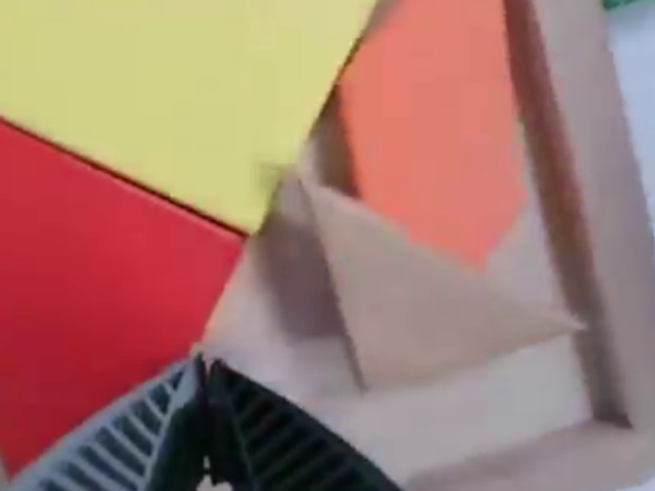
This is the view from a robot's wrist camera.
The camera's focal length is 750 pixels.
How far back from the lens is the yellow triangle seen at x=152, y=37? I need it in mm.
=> 104 mm.
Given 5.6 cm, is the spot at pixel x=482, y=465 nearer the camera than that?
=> No.
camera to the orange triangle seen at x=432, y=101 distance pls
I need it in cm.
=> 11 cm.
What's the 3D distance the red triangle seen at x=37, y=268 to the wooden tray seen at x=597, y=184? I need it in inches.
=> 3 in.
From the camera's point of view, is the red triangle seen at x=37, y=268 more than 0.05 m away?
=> Yes.
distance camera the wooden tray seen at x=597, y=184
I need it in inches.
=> 5 in.
